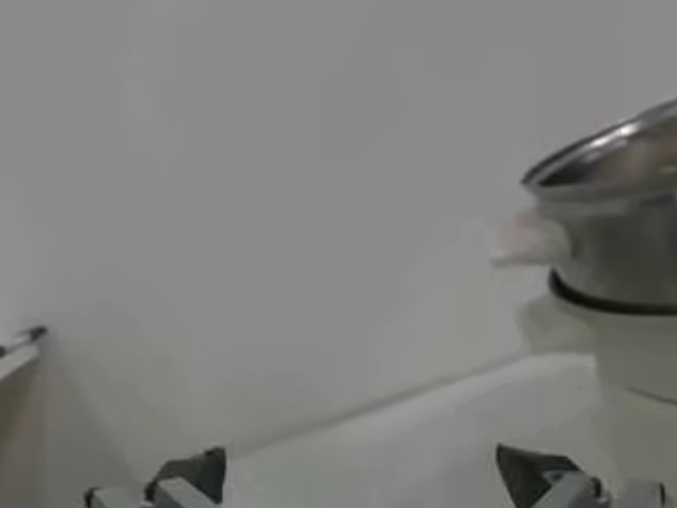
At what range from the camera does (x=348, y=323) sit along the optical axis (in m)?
0.75

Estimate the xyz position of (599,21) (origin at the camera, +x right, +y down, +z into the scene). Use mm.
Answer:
(255, -226, 686)

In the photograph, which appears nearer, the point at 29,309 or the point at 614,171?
the point at 614,171

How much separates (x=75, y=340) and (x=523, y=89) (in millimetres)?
557

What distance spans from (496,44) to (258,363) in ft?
1.38

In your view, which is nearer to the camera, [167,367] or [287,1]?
[287,1]

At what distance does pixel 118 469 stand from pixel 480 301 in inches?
18.58

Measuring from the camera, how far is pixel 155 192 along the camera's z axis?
72.7 cm

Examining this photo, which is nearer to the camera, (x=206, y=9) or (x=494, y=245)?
(x=494, y=245)

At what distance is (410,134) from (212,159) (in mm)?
207

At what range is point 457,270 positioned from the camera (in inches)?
29.16

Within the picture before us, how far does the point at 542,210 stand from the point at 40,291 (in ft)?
1.89

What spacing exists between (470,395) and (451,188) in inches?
8.60

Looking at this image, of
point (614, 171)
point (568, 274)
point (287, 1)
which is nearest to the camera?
point (568, 274)

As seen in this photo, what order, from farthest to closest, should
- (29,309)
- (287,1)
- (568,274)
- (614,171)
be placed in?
(29,309)
(287,1)
(614,171)
(568,274)

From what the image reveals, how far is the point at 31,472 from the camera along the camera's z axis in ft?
2.61

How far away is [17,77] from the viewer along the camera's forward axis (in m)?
0.71

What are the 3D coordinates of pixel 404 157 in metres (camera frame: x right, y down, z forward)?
(0.068, -0.099, 0.716)

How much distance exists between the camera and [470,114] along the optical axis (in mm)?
707

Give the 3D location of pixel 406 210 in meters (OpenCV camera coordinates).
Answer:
(0.071, -0.044, 0.728)

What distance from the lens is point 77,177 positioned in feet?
2.38

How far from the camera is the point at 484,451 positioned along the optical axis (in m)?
0.59

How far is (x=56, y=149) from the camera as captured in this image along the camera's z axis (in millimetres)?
719
